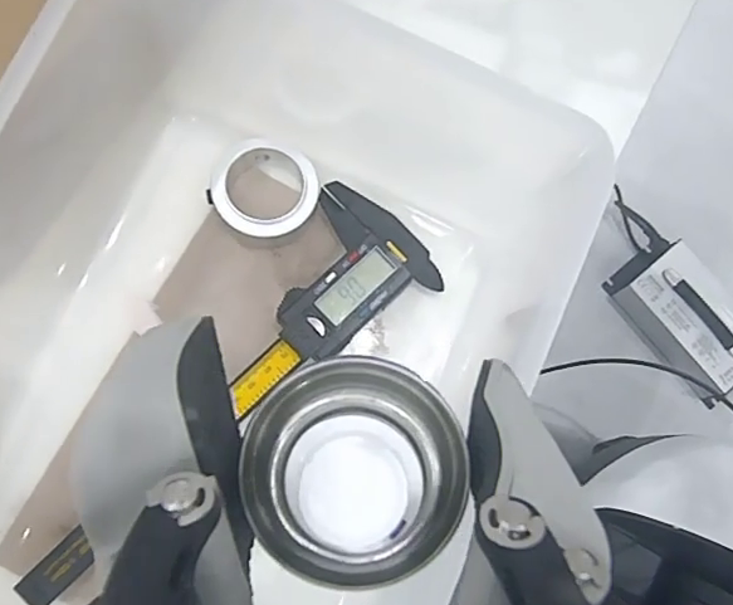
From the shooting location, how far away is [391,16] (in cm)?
33.0

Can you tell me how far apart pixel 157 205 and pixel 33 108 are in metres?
0.090

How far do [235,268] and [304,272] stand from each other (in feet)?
0.107

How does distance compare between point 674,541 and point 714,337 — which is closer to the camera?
point 674,541

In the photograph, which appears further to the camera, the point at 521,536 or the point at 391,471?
the point at 391,471

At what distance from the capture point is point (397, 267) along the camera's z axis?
282 mm

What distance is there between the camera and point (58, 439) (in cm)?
25.9

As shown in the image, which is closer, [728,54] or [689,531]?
[689,531]

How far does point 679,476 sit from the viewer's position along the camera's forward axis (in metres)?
0.701

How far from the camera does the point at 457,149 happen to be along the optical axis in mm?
257

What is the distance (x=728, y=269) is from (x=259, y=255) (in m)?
1.067

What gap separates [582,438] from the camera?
99.4 cm

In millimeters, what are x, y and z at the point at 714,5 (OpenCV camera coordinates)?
(682, -583, 1231)

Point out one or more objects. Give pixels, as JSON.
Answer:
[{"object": "clear bin", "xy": [336, 25]}]

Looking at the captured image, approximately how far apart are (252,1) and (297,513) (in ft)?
0.625

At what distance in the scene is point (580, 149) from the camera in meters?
0.222

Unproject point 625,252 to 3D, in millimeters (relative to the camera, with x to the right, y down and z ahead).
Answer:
(462, -89, 1097)

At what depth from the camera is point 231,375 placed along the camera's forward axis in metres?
0.273
